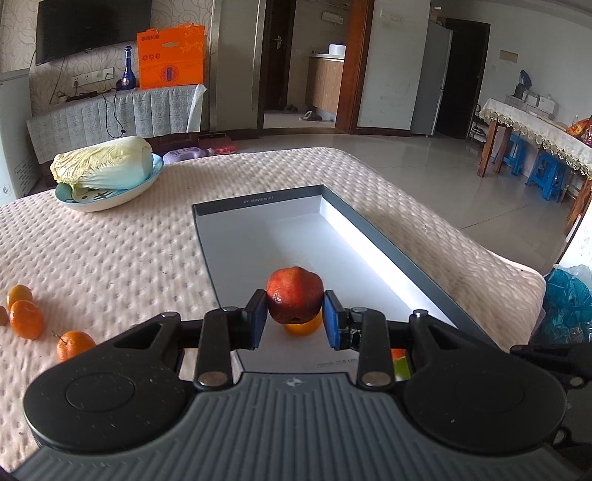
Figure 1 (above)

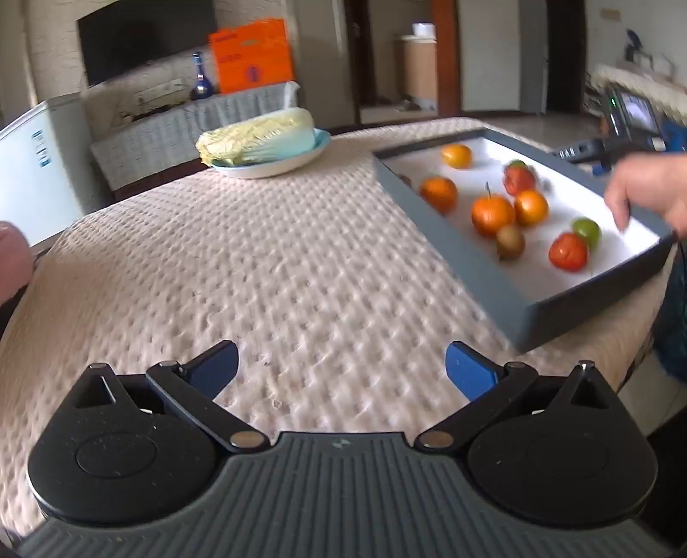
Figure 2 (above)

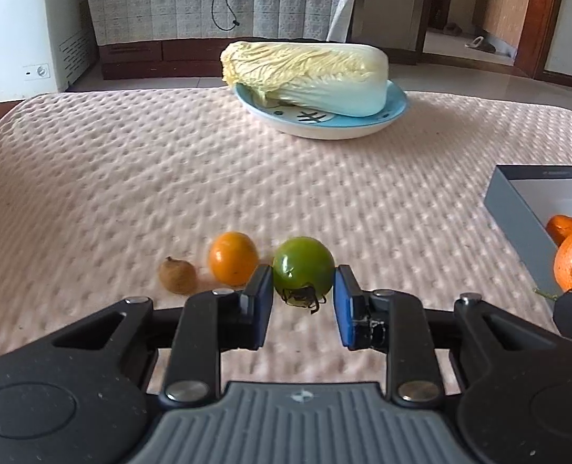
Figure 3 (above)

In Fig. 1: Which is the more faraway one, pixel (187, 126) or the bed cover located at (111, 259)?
Pixel (187, 126).
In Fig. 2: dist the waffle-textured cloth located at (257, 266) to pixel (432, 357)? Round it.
18 centimetres.
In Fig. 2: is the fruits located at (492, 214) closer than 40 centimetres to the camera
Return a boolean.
True
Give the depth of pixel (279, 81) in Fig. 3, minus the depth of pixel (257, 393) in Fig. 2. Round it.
22 centimetres.
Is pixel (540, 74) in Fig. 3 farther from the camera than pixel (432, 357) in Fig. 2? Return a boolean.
True
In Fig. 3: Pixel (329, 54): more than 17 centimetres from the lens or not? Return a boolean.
True
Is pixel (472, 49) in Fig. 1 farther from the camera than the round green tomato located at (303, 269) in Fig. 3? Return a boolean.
True
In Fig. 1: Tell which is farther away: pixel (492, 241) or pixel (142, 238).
Pixel (492, 241).
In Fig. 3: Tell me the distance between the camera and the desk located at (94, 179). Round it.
34 centimetres.
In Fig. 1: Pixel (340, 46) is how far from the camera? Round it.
259 centimetres.
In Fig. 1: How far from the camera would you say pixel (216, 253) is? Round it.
29 centimetres.
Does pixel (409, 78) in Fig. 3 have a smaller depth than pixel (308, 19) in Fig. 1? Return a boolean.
True
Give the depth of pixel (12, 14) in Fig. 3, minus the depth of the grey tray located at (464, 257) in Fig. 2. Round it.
94 centimetres.
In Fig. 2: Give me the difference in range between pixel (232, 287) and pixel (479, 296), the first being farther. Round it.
5 centimetres.
